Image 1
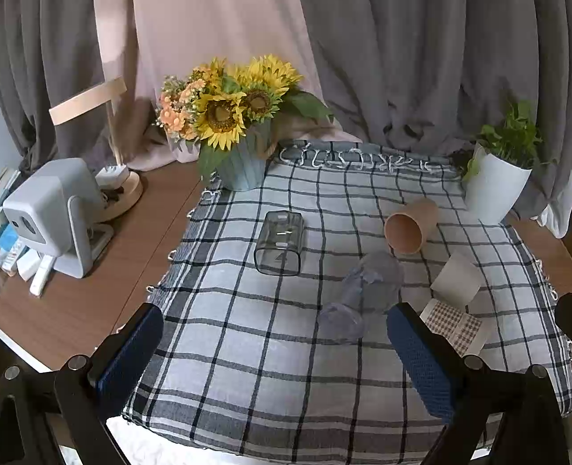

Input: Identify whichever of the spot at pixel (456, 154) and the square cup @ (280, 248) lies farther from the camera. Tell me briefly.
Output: The spot at pixel (456, 154) is the more distant one.
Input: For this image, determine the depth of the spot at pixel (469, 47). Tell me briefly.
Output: Somewhere near 40.3 cm.
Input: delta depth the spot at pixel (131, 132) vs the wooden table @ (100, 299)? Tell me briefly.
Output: 26.2 cm behind.
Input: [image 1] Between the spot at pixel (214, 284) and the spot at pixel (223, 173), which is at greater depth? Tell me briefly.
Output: The spot at pixel (223, 173) is more distant.
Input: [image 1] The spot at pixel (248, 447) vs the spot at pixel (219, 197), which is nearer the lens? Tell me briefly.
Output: Should be the spot at pixel (248, 447).
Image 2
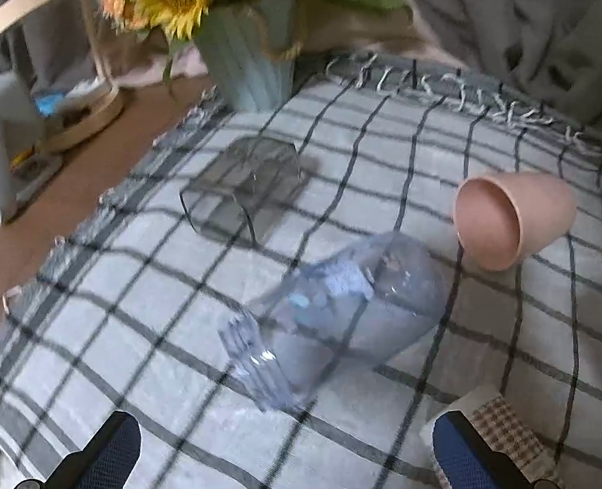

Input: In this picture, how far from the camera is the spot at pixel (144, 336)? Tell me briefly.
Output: It's roughly 24.4 cm from the lens.
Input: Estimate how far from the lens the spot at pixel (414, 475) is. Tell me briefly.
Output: 16.7 cm, roughly.
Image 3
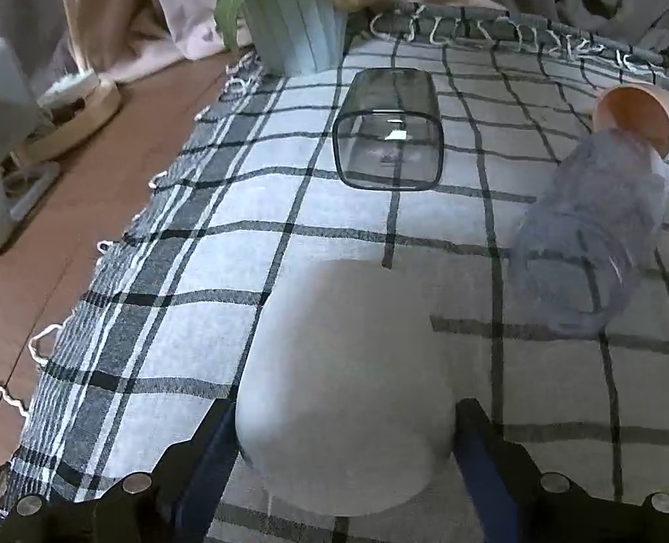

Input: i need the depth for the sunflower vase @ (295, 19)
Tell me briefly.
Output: Around 34.8 cm.
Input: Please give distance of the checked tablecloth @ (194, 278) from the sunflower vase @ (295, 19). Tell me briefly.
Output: Around 29.4 cm.
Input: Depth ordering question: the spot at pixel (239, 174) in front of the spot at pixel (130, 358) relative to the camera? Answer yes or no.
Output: no
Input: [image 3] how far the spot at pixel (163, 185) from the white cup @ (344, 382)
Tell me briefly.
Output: The distance is about 26.1 cm.
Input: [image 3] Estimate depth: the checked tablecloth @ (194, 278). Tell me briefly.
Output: Estimated at 22.2 cm.
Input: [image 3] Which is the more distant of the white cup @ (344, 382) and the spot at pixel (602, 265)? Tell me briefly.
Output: the spot at pixel (602, 265)
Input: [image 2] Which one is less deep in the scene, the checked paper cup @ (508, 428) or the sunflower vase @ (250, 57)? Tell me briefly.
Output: Closer: the checked paper cup
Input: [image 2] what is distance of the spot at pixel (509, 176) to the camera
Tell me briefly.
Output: That's 23.4 cm.
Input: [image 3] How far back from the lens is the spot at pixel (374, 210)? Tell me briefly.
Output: Roughly 24.2 cm from the viewpoint.
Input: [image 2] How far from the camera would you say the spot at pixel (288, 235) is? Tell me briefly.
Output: Somewhere near 29.7 cm.
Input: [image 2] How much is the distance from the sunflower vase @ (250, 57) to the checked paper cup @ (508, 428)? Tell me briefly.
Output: It's about 42.6 cm.
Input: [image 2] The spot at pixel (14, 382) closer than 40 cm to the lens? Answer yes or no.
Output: yes
